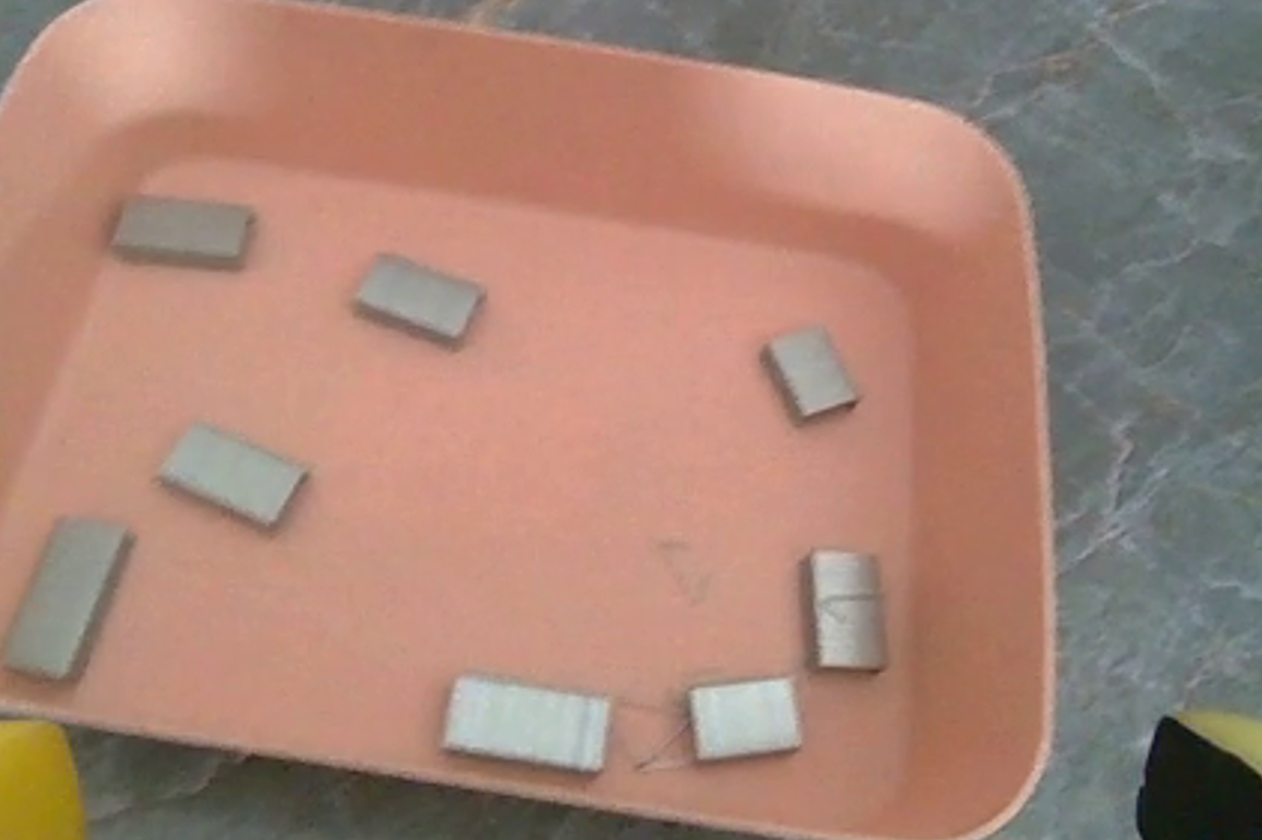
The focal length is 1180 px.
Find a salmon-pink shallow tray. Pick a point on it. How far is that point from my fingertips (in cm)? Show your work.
Where the fingertips would meet: pixel (604, 778), depth ~ 9.4 cm
Salmon-pink shallow tray: pixel (575, 503), depth ~ 22.0 cm
Forward = object depth - fingertip depth = 22.0 - 9.4 = 12.6 cm
Right of the fingertips ~ -0.4 cm
Down from the fingertips ~ -0.5 cm
Distance = sqrt(forward**2 + right**2 + down**2) = sqrt(12.6**2 + (-0.4)**2 + (-0.5)**2) = 12.6 cm
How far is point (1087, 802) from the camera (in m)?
0.202
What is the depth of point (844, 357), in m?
0.239
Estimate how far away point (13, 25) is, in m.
0.268
